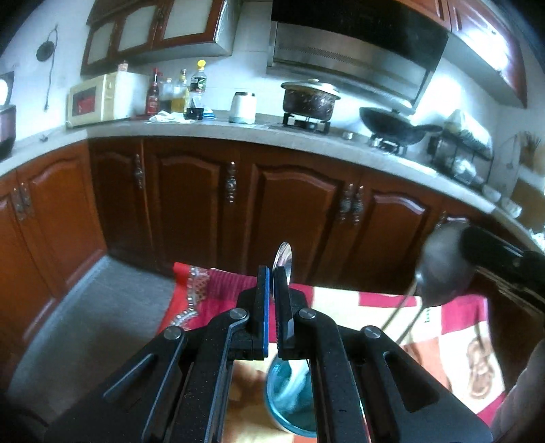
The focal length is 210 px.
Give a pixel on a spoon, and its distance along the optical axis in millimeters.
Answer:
[283, 259], 126 millimeters

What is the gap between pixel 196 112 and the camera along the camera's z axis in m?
0.780

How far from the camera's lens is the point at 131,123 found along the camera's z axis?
627 mm

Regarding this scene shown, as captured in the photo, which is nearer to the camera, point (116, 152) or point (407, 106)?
point (116, 152)

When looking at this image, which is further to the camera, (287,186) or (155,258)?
(155,258)

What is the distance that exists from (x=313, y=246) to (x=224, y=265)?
1.276ft

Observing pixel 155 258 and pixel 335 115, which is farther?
pixel 335 115

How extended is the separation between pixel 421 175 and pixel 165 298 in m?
1.236

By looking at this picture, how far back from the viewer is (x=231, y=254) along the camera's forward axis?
33.71 inches

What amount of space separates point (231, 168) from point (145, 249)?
0.634 m

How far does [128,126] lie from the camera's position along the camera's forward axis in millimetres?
617

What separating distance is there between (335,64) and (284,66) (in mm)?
269

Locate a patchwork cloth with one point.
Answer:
(453, 327)

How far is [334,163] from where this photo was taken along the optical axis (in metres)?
0.627

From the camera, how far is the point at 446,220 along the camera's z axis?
25.65 inches

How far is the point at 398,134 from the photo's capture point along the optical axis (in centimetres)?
69.2

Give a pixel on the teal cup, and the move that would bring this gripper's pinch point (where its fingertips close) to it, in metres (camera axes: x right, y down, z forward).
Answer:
(292,402), offset (0.026, 0.169, 0.042)

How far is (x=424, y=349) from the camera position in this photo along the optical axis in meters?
0.295

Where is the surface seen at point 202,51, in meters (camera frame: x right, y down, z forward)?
(-0.363, -0.935, 0.821)

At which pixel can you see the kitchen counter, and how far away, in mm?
(217, 131), 605 mm

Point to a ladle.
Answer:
[442,269]

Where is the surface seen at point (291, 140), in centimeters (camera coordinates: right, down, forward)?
(6.5, -24.8, 59.6)
